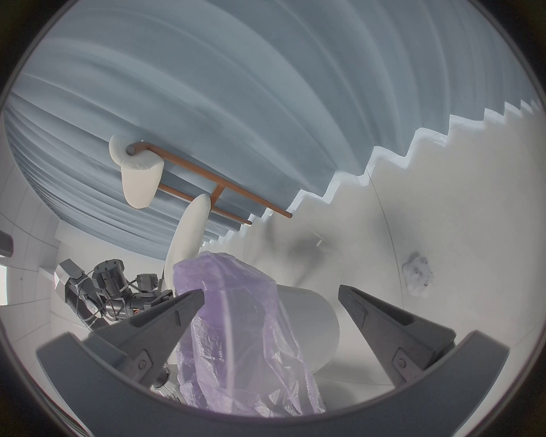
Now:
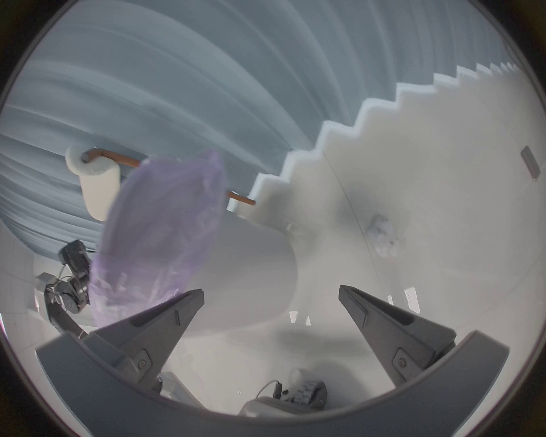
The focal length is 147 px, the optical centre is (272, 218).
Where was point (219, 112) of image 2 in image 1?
[274, 125]
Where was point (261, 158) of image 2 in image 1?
[308, 176]
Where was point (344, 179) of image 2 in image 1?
[388, 210]
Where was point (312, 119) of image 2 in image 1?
[363, 143]
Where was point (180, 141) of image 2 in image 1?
[228, 147]
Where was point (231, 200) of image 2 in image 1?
[267, 209]
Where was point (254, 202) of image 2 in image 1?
[291, 216]
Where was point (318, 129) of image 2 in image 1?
[369, 154]
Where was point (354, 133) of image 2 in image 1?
[404, 163]
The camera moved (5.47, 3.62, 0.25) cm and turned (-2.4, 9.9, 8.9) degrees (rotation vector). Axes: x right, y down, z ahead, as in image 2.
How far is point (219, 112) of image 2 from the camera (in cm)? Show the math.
Same point in image 1: (274, 125)
Lens distortion: too large to triangulate
Depth by eye: about 37.8 cm
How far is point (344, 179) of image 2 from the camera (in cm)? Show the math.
Same point in image 1: (388, 210)
Lens distortion: too large to triangulate
Depth by eye: about 48.5 cm
